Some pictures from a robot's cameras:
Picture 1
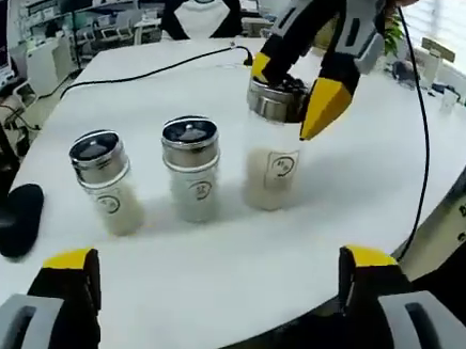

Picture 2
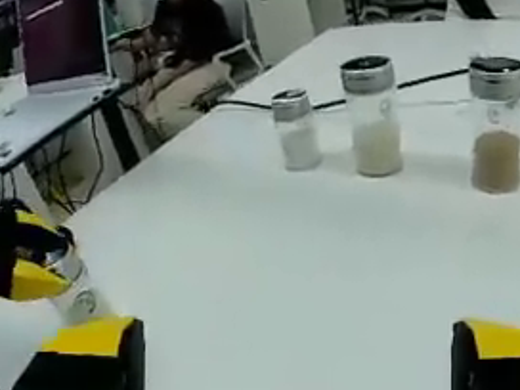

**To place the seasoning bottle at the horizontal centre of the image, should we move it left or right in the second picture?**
Left.

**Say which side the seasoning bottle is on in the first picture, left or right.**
Left.

